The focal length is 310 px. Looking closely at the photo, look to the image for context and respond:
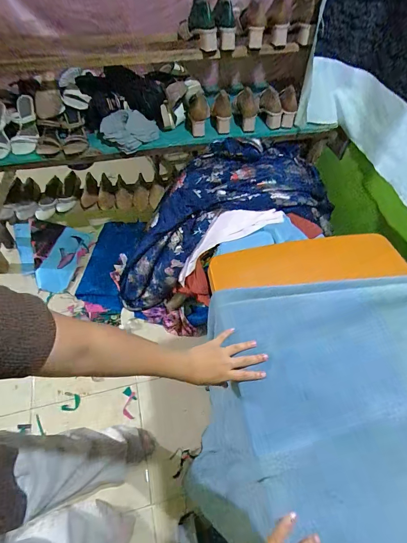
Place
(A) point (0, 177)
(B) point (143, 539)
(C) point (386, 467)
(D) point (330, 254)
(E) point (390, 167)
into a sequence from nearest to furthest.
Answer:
(C) point (386, 467) < (D) point (330, 254) < (B) point (143, 539) < (E) point (390, 167) < (A) point (0, 177)

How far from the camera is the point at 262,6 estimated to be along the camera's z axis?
97.8 cm

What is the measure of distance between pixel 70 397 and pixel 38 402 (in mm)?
111

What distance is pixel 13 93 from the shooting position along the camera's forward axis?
1160mm

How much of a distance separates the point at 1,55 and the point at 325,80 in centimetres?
119.5

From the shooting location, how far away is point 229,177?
3.554ft

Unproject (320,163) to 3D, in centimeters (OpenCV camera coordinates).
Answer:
(52.9, -48.7, 137.6)

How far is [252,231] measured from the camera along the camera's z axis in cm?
93.3

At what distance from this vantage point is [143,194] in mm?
1471

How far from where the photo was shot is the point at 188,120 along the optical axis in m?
1.180

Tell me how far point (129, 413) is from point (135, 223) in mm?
936

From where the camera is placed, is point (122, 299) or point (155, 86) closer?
point (155, 86)

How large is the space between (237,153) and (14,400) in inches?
47.96

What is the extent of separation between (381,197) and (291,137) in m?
0.421

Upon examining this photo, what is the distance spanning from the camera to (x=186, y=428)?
1.114 meters

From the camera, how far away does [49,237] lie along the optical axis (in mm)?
1576

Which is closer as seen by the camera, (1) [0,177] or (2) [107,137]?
(2) [107,137]

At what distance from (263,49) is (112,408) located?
1418 millimetres

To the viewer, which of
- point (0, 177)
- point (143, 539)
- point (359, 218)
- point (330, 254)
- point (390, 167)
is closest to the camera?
point (330, 254)

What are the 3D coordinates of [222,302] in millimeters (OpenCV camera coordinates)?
(40, 65, 642)

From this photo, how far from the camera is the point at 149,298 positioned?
1335 mm

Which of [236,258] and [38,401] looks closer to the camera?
[236,258]

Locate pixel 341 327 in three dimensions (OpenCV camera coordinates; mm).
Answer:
(280, 113, 618)
